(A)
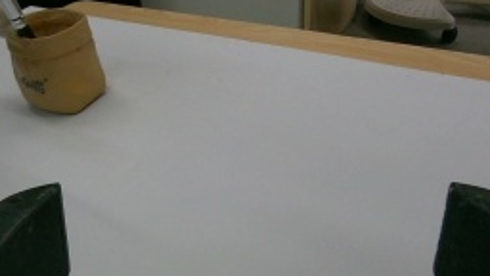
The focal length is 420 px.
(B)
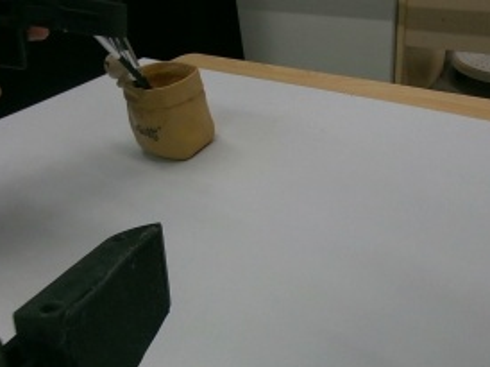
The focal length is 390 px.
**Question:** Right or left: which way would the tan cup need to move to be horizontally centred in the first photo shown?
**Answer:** right

